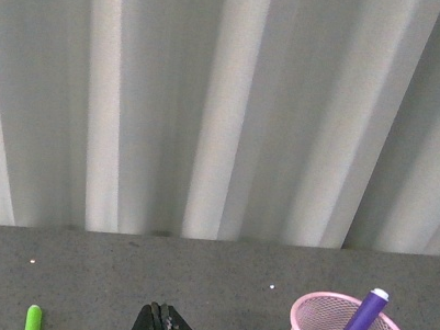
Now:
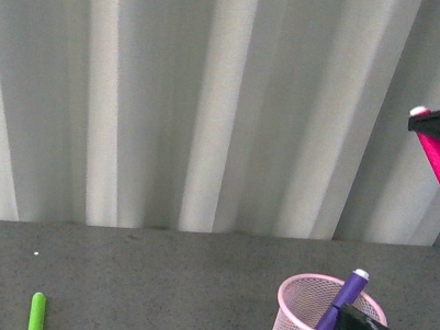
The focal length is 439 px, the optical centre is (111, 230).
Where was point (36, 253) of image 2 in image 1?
[33, 261]
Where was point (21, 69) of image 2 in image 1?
[18, 67]
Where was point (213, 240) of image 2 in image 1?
[218, 248]
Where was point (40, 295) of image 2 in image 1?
[35, 308]
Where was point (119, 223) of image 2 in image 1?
[119, 228]
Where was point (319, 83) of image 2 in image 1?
[333, 85]
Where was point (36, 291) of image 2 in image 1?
[32, 303]
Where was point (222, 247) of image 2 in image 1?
[227, 255]
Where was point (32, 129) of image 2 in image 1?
[29, 131]
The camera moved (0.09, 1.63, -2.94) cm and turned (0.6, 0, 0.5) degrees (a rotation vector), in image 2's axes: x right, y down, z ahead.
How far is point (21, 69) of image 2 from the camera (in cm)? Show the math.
Same point in image 1: (18, 67)
Lens distortion: small
Corrected for the turn = (18, 67) rotated by (-0.6, 0, -0.5) degrees = (17, 73)
Parallax in x = 17 - 21 = -4 px, too small to triangulate
Estimated depth ~ 55.8 cm
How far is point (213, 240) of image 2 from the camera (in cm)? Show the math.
Same point in image 1: (218, 248)
Lens distortion: small
Corrected for the turn = (218, 248) rotated by (-0.6, 0, -0.5) degrees = (218, 252)
Parallax in y = 252 - 240 = 12 px
Pixels from centre = 252 - 230 = 22 px
Depth = (focal length * move down - pixels from centre * move ahead) / parallax = (439 * 1.63 - 22 * (-2.94)) / 12 = (715.57 - (-64.68)) / 12 = 780.25 / 12 = 65.0 cm
